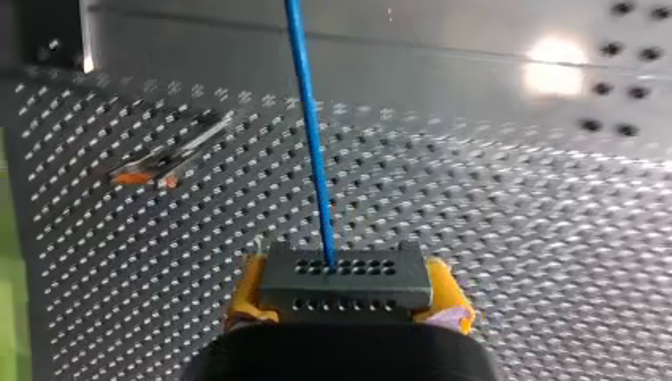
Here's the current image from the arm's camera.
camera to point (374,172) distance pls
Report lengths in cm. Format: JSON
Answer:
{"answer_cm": 41.7}
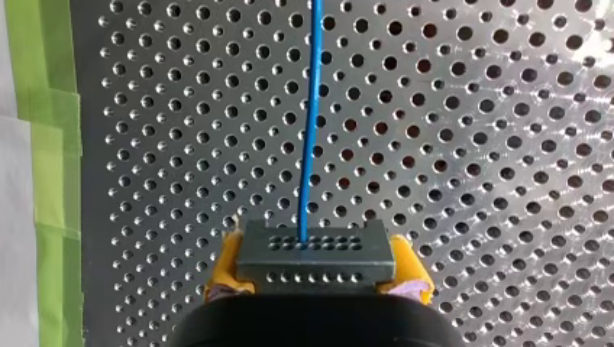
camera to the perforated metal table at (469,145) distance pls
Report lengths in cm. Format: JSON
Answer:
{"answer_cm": 27.3}
